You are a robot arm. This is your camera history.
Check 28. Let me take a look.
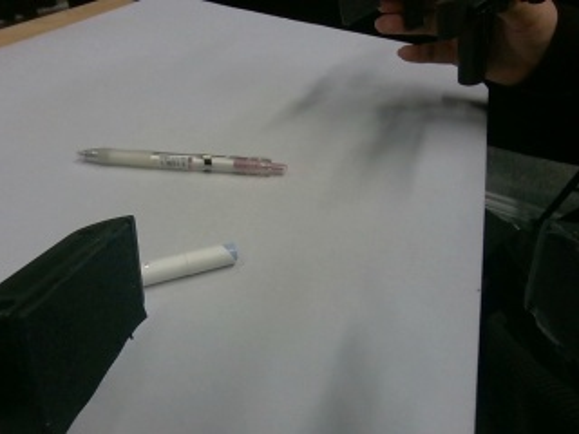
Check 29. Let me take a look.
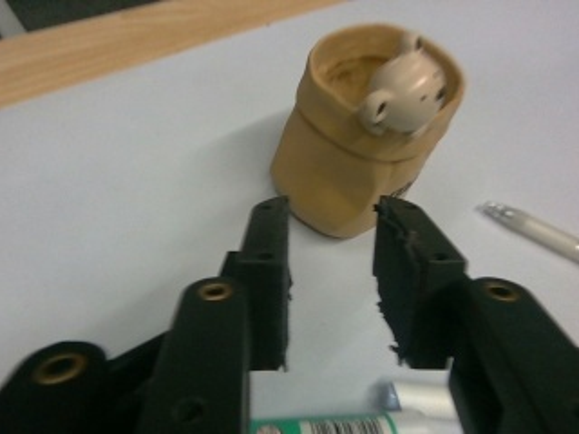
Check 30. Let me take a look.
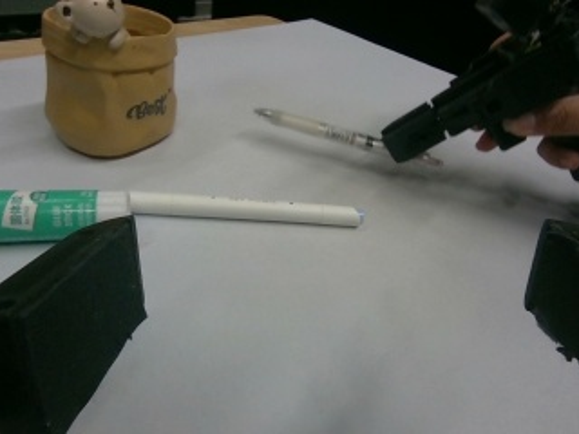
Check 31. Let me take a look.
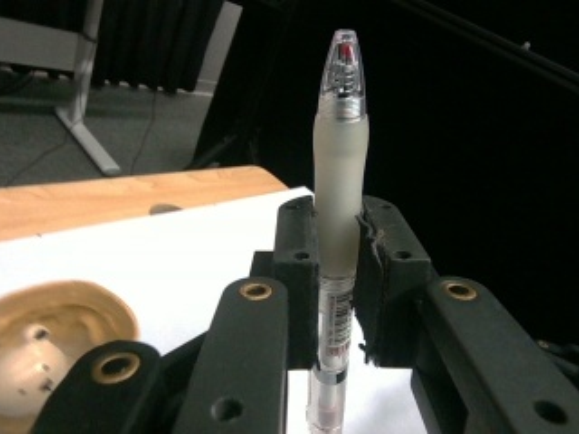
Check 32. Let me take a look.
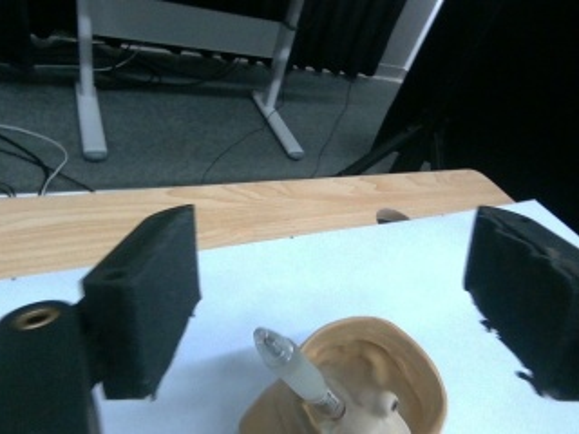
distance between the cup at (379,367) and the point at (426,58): 53 inches.
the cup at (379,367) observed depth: 8 inches.
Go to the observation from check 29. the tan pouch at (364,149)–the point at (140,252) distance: 5 inches.
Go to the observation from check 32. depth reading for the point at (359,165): 59 inches.
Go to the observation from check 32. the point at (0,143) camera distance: 48 inches.
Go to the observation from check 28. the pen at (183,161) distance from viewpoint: 11 inches.
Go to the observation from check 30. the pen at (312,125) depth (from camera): 12 inches.
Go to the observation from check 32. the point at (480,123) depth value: 51 inches.
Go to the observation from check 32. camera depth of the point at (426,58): 52 inches.
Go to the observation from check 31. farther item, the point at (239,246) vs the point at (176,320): The point at (239,246).
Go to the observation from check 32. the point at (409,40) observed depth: 98 inches.
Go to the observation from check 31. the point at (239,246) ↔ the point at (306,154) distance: 39 inches.
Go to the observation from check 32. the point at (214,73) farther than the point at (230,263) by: 65 inches.
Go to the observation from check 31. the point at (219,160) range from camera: 62 inches.
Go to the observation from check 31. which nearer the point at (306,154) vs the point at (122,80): The point at (306,154).
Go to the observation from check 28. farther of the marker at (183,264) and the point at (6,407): The marker at (183,264).
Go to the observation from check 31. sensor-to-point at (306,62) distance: 53 inches.
